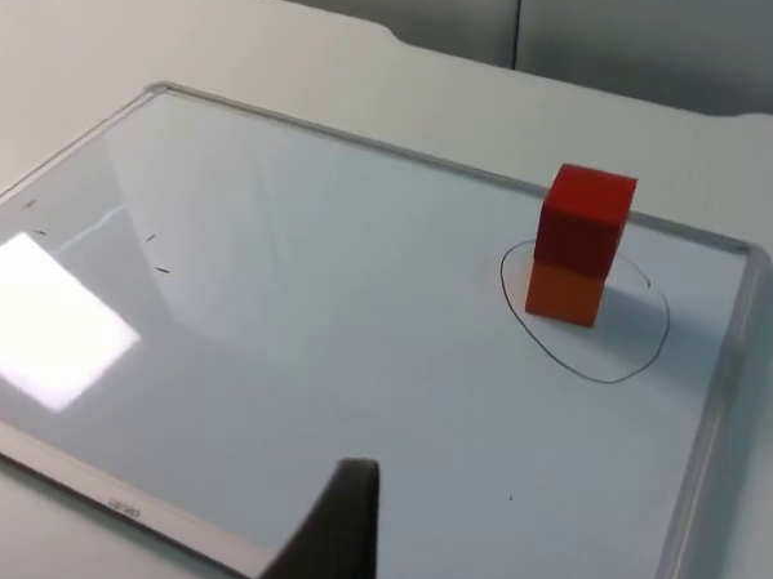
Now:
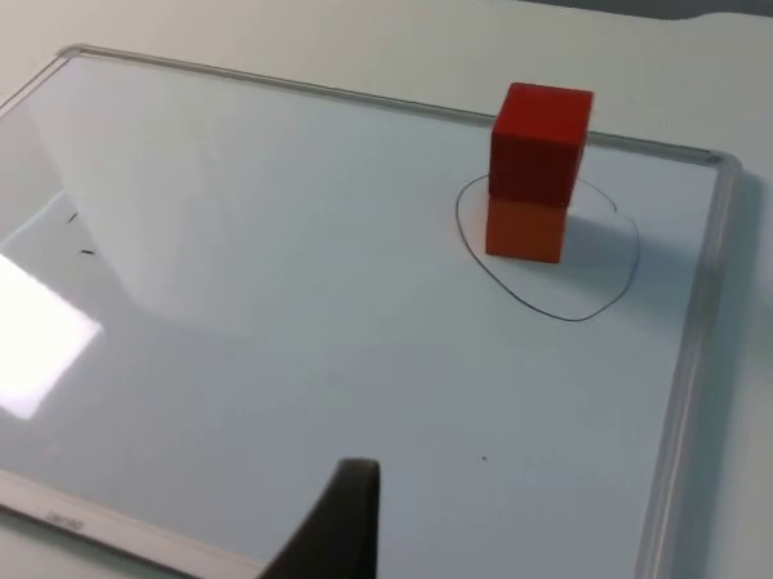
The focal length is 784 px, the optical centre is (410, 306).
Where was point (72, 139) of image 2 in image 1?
[153, 168]
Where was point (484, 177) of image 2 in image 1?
[530, 242]
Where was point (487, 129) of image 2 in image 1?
[536, 199]
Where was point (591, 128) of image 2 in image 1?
[632, 209]
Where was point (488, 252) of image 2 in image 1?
[528, 310]
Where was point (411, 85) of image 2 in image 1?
[466, 151]
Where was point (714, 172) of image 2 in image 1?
[743, 260]
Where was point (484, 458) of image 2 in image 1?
[509, 501]
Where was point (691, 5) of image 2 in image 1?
[733, 104]
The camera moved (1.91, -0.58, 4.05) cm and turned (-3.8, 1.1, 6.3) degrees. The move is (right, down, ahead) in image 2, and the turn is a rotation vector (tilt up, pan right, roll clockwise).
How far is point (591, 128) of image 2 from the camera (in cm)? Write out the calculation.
Match in image 1: (632, 209)
Lens distortion: small
Corrected for the turn = (632, 209) rotated by (3.8, -1.1, -6.3) degrees = (603, 133)
Parallax in x = 603 − 591 = 12 px
Pixels from centre = 603 − 410 = 193 px
Depth = (focal length × move right − pixels from centre × move ahead) / parallax = (784 × 1.91 − 193 × 4.05) / 12 = (1497.44 − 781.65) / 12 = 715.79 / 12 = 59.6 cm
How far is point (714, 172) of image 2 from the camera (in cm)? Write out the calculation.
Match in image 1: (743, 260)
Lens distortion: small
Corrected for the turn = (743, 260) rotated by (3.8, -1.1, -6.3) degrees = (718, 173)
Parallax in x = 718 − 714 = 4 px, too small to triangulate
Depth by eye ≈ 56.4 cm
